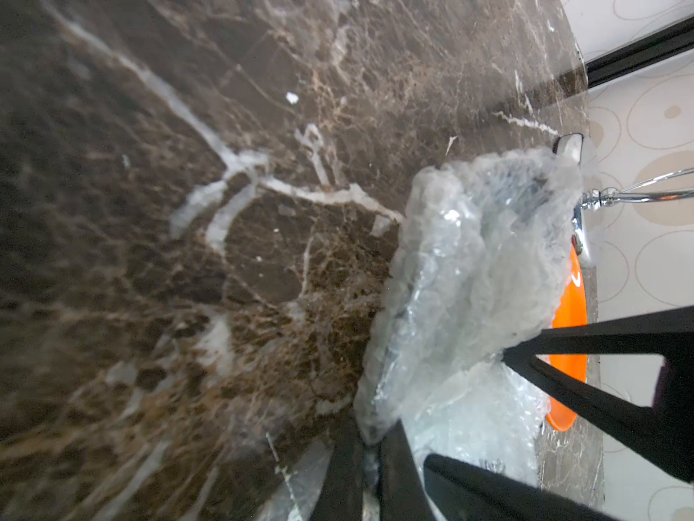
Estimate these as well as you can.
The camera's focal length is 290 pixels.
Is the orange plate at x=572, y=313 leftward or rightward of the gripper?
Right.
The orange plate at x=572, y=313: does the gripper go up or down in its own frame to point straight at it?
Down.
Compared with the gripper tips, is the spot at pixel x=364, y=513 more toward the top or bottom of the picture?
Bottom.
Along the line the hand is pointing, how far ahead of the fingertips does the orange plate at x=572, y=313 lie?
~16.9 cm.
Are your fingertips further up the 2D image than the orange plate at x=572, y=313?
No.
